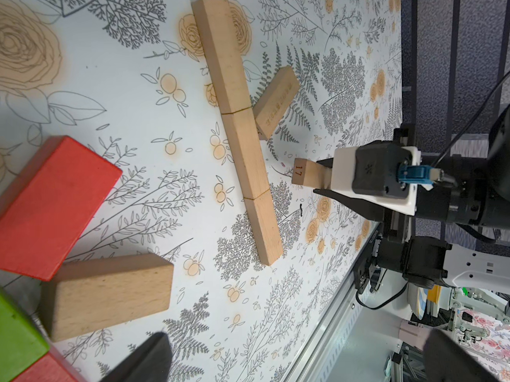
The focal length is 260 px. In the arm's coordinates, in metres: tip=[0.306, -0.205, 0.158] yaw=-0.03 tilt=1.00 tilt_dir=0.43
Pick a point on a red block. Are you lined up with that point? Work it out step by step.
Red block: at (22, 239)
Going straight down, the gripper lands at: (148, 274)
Offset right in the picture ≈ -0.052 m
Offset up in the picture ≈ 0.031 m
Picture right, in the arm's axes = (cos(yaw), sin(yaw)) = (cos(-0.03), sin(-0.03)) = (1.000, -0.030)
Picture up, in the arm's axes = (-sin(yaw), cos(yaw)) = (0.030, 1.000)
Move = offset right * picture right + offset up * picture up = -0.052 * (1.000, -0.030) + 0.031 * (0.030, 1.000) = (-0.051, 0.033) m
New position = tip + move = (0.306, -0.205) + (-0.051, 0.033) = (0.255, -0.172) m
Length of the move = sqrt((-0.051)^2 + 0.033^2) = 0.061 m
Lined up (within 0.02 m)? 0.061 >= 0.02, so no
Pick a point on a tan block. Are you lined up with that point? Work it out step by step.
Tan block: at (100, 292)
Going straight down, the gripper lands at: (148, 274)
Offset right in the picture ≈ -0.025 m
Offset up in the picture ≈ -0.002 m
Picture right, in the arm's axes = (cos(yaw), sin(yaw)) = (cos(-0.03), sin(-0.03)) = (1.000, -0.030)
Picture up, in the arm's axes = (-sin(yaw), cos(yaw)) = (0.030, 1.000)
Move = offset right * picture right + offset up * picture up = -0.025 * (1.000, -0.030) + (-0.002) * (0.030, 1.000) = (-0.025, -0.001) m
New position = tip + move = (0.306, -0.205) + (-0.025, -0.001) = (0.281, -0.206) m
Length of the move = sqrt((-0.025)^2 + (-0.001)^2) = 0.025 m
Lined up (within 0.02 m)? 0.025 >= 0.02, so no
